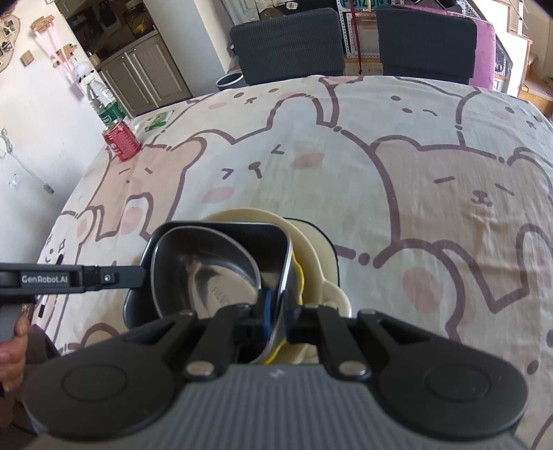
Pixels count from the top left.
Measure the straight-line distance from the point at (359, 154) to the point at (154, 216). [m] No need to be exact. 0.33 m
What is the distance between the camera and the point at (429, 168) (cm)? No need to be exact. 30 cm
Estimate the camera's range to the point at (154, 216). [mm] 386 mm
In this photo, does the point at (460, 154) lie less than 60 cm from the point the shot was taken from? Yep
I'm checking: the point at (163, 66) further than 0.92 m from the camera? Yep
